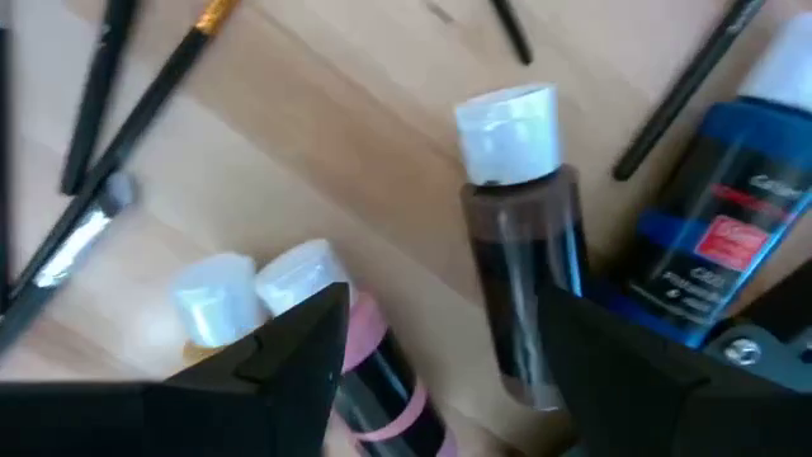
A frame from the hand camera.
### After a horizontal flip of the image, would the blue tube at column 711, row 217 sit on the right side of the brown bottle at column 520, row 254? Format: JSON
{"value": "no"}

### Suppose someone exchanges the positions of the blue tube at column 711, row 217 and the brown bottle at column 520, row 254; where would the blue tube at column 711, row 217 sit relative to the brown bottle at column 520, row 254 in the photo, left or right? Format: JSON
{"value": "left"}

